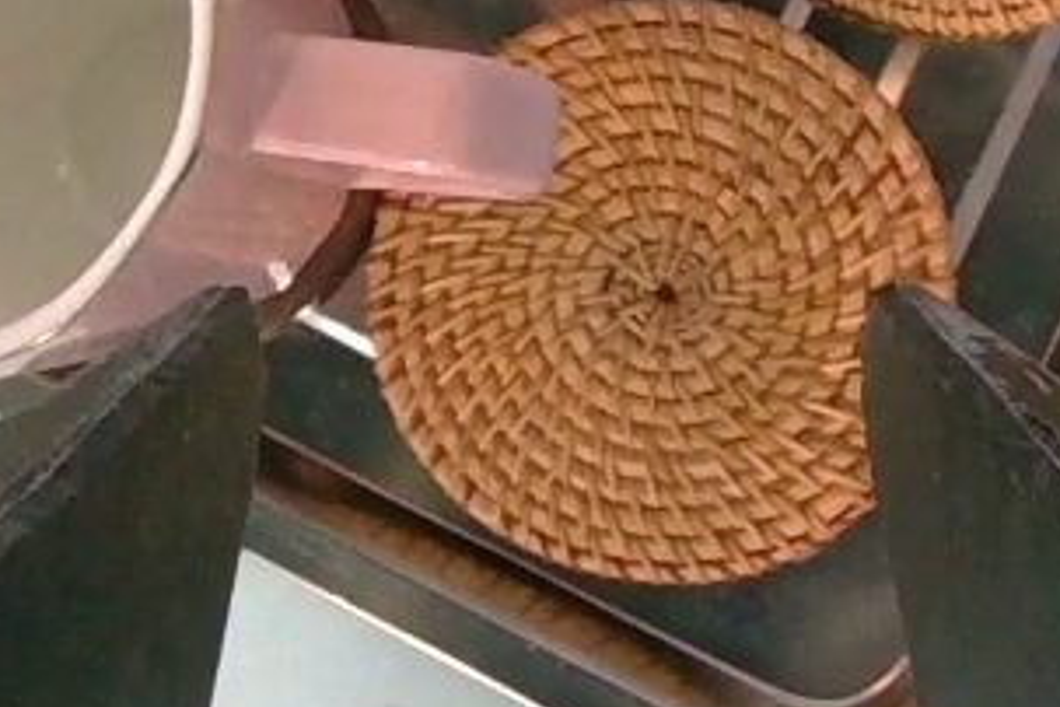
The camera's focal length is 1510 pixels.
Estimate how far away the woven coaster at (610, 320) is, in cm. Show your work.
Actual size ≈ 10.6 cm
Edge pixels: (550, 557), (754, 16)
Size in pixels = √((754 − 550)² + (557 − 16)²) = 578 px
Depth = focal length × actual size / size in pixels = 1510 × 10.6 / 578 = 27.7 cm
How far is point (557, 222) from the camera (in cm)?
27.9
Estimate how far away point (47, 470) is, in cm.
9.6
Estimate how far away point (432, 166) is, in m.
0.182
